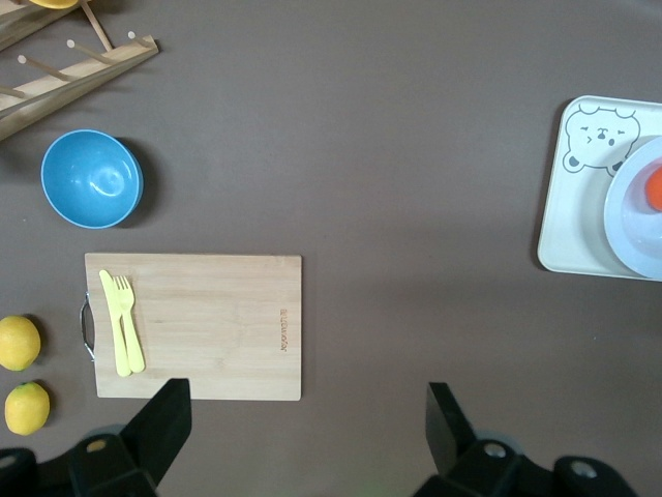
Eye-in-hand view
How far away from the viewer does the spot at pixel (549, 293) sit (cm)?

About 64.2 cm.

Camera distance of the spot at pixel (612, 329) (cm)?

It's 65.4 cm away.

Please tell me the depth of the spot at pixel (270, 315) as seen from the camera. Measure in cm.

It's roughly 62.6 cm from the lens.

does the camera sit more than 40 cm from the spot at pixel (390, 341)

Yes.

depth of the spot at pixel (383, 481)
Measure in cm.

Somewhere near 69.3 cm.

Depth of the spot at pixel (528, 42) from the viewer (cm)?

It's 57.8 cm away.

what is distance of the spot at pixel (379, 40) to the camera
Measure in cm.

Roughly 57.3 cm.

